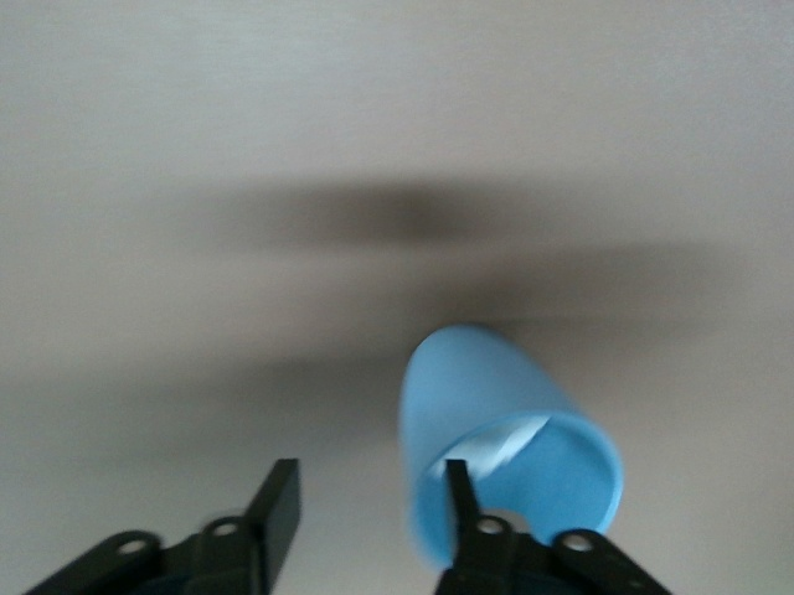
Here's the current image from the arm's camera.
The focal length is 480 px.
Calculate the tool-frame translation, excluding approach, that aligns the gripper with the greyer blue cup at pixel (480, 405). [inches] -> right 1.5 inches, up 0.9 inches
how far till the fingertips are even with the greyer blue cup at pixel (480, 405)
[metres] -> 0.011 metres
